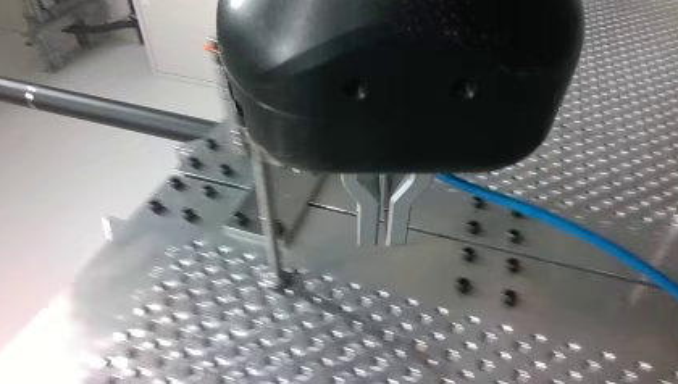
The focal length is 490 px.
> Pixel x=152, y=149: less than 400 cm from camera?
Yes.
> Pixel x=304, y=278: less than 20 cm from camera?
No.
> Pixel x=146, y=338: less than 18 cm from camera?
No.
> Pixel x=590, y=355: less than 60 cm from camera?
Yes.
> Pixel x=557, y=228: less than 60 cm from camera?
Yes.
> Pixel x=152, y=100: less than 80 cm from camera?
No.
